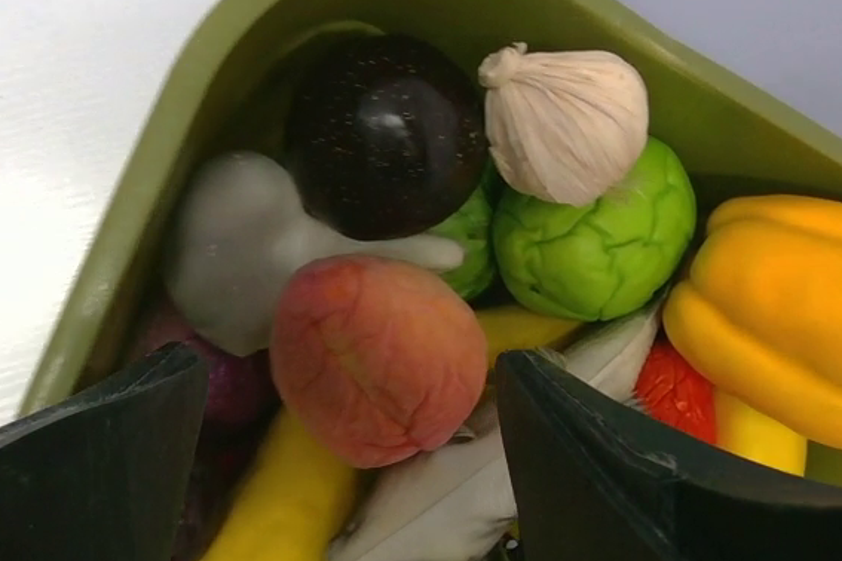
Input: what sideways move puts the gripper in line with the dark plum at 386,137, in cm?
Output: Something like 1.0 cm right.
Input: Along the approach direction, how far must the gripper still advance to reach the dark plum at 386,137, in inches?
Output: It's 2.5 in.
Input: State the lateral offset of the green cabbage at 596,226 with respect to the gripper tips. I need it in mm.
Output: It comes to 78 mm right.
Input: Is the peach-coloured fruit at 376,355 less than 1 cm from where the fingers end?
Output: no
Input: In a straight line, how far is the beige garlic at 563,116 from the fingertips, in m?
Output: Close to 0.085 m.
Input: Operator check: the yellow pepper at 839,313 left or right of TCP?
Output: Pretty sure it's right.
